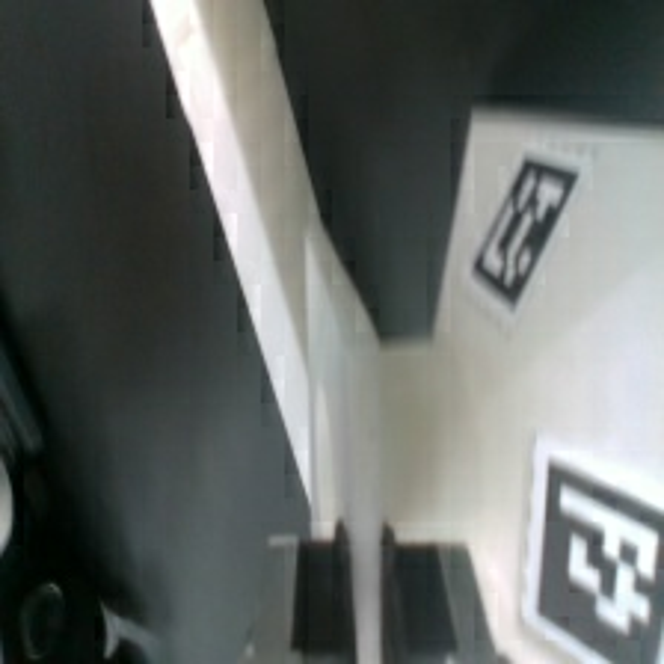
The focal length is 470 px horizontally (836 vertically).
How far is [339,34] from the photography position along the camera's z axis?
160mm

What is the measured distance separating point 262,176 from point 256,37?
2.9 cm

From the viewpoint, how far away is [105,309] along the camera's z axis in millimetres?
296

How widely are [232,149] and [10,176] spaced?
0.758 feet

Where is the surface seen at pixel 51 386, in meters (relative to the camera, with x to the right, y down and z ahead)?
(-0.229, 0.027, 0.378)

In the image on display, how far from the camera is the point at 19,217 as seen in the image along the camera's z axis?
0.32 meters

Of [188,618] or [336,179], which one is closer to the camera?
[336,179]

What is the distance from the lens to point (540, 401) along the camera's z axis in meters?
0.15

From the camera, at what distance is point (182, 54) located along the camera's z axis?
15.8 cm

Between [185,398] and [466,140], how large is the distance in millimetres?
195

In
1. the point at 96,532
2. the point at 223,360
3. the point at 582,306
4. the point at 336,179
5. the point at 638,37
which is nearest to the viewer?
the point at 638,37

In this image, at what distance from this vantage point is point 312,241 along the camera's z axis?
0.18 m

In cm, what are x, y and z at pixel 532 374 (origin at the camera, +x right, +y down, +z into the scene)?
(6.4, 0.9, 15.3)

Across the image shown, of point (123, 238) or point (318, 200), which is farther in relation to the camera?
point (123, 238)

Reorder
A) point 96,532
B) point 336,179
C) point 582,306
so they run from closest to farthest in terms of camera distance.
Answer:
1. point 582,306
2. point 336,179
3. point 96,532

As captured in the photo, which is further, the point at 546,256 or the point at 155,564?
the point at 155,564

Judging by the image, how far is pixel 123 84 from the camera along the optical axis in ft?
0.73

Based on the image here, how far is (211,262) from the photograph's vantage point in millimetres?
230

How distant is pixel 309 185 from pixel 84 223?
0.545 feet

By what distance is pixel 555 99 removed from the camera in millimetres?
132

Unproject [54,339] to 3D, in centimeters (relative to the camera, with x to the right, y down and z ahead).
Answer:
(-20.9, 0.5, 34.8)

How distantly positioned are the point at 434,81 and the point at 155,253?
165 millimetres

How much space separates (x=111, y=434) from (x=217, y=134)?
0.783 ft
